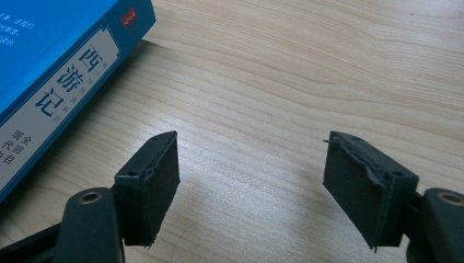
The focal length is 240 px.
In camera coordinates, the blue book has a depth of 99 mm.
